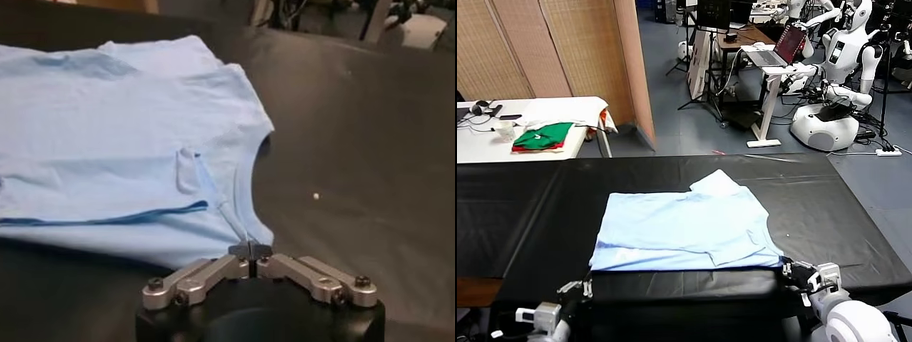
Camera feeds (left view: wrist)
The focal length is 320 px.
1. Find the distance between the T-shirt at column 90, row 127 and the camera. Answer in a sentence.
The depth is 0.330 m.
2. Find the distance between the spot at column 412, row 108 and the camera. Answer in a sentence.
The depth is 0.427 m.
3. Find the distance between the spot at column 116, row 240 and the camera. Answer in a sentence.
The depth is 0.252 m.
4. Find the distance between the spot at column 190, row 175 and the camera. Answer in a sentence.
The depth is 0.285 m.
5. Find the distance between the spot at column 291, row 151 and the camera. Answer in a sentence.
The depth is 0.349 m.
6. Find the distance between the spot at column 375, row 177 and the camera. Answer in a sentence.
The depth is 0.328 m.
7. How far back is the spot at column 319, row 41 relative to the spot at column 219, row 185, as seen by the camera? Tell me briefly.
About 0.270 m.
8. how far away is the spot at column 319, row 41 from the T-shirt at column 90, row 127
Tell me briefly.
Close to 0.429 m.
